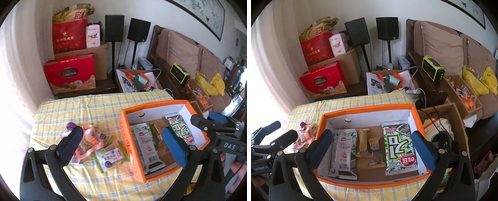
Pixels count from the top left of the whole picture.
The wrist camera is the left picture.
Prompt: Give me the range from the camera to the checked cloth at (86, 106). (in centimetres)
Response: Depth: 31.6 centimeters.

Prompt: Which is closer to the camera if you compare the point at (170, 157) and the point at (82, 172)?
Response: The point at (82, 172) is closest.

Prompt: What distance separates the point at (70, 27) from the checked cloth at (86, 106) in centimetres?
Response: Close to 50.1 centimeters.

Prompt: i need the depth for the point at (90, 133)
(in centimetres)
Response: I'd say 21.9 centimeters.

Prompt: Based on this photo, what's the distance between the point at (90, 133) and the point at (82, 172) in centimetres?
Response: My estimate is 10.9 centimeters.

Prompt: What's the depth of the point at (97, 65) in this frame in centimetres?
Response: I'd estimate 62.2 centimeters.

Prompt: Which one's nearer, the point at (112, 173) or the point at (165, 148)?
Response: Should be the point at (112, 173).

Prompt: What's the z-distance of the point at (70, 27) from the camera in centimetres?
Response: Roughly 38.3 centimeters.

